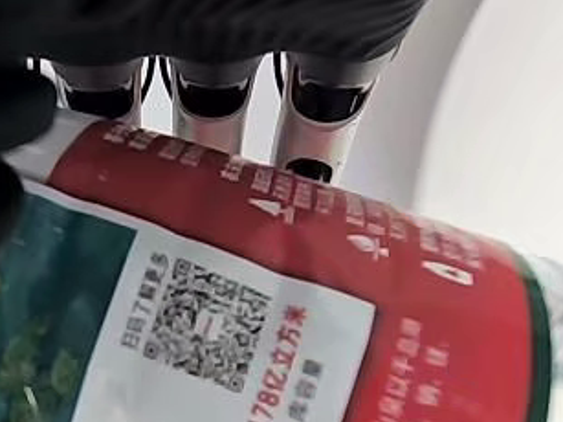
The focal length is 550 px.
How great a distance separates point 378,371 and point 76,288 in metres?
0.05

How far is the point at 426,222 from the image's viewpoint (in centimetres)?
10.7

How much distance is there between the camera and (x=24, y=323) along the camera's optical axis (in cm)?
7.7

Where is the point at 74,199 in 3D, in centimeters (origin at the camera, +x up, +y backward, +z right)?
(0.2, -8.5, -3.3)

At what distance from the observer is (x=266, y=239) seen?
9.0 cm

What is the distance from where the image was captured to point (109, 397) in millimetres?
76

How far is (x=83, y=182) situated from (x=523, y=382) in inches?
2.91

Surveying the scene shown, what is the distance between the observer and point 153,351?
0.08 meters

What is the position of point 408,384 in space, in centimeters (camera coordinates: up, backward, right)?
(-2.5, -8.4, 1.8)

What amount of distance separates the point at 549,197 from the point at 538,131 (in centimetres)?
4.6

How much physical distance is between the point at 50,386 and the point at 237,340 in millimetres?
29

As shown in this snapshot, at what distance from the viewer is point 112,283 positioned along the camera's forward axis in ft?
0.26

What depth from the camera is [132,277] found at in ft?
0.27

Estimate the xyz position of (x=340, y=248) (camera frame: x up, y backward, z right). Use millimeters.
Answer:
(-6, -93, 9)

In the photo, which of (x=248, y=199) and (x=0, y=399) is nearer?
(x=0, y=399)

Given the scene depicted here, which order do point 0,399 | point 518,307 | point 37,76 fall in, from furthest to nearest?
point 518,307 > point 0,399 > point 37,76

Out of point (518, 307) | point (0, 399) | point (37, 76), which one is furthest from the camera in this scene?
point (518, 307)

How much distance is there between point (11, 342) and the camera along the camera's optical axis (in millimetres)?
76

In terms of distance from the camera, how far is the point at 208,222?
0.09 meters

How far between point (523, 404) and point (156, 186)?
0.212 ft

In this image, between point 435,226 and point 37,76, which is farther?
point 435,226

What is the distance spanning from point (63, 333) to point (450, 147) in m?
0.47

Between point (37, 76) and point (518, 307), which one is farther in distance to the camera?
point (518, 307)
